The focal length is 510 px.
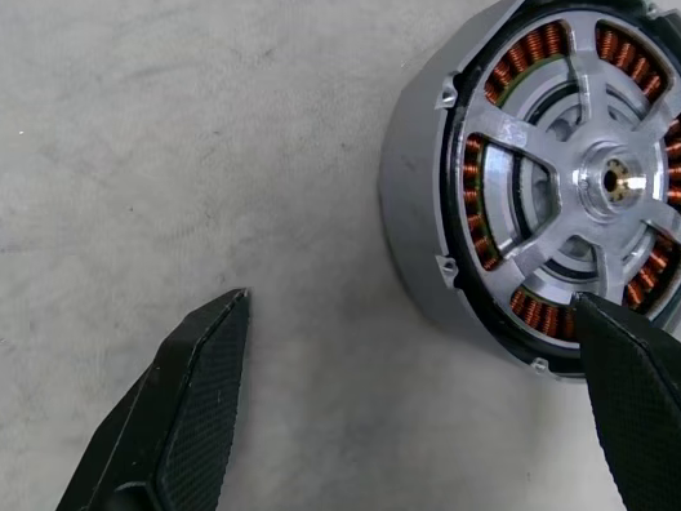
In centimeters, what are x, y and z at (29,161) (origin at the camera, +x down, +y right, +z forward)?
(-1.7, -5.6, 9.2)

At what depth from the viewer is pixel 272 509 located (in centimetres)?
10.8

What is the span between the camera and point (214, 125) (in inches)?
4.12

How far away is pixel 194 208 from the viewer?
0.338 ft

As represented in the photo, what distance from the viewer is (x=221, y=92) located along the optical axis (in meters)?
0.105

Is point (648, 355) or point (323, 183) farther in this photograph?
point (323, 183)

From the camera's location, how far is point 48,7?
0.306 ft

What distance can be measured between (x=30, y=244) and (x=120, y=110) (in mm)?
30

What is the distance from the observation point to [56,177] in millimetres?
94

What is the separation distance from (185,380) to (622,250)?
0.100m

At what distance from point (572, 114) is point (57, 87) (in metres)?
0.107

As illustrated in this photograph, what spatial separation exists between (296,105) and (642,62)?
0.085 metres

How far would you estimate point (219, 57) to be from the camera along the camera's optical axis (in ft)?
0.346

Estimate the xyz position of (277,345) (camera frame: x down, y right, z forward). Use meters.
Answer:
(0.019, -0.013, 0.109)

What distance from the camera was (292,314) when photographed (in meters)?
0.110

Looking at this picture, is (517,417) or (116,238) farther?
(517,417)

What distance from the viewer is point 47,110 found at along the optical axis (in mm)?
93

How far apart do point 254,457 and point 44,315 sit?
4.9 cm

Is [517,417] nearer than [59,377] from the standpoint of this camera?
No

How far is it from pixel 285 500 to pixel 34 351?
58 millimetres

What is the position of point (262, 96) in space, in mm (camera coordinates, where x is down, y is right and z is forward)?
(-34, -17, 109)
